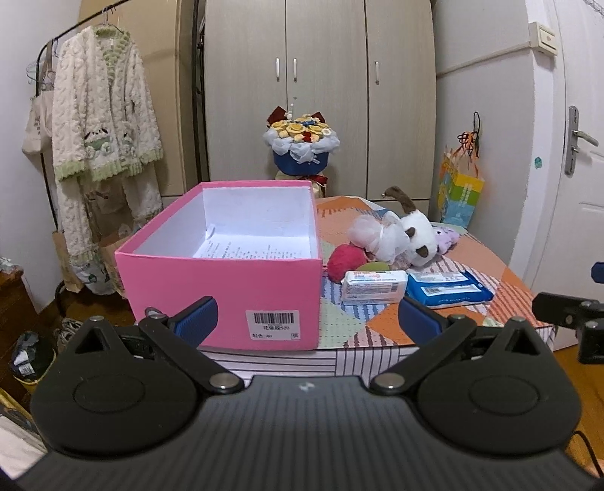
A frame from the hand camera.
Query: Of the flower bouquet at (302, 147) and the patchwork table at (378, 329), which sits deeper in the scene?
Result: The more distant is the flower bouquet.
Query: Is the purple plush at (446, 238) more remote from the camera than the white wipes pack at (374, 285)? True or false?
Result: true
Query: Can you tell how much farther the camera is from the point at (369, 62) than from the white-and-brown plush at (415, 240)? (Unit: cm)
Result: By about 64.2 cm.
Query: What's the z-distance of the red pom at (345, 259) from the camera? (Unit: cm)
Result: Roughly 38.7 cm.
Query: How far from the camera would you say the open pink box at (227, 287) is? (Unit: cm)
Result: The open pink box at (227, 287) sits about 23.7 cm away.
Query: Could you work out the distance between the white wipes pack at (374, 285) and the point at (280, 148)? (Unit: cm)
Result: Approximately 68.1 cm.
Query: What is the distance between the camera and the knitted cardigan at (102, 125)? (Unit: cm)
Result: Estimated at 79.1 cm.
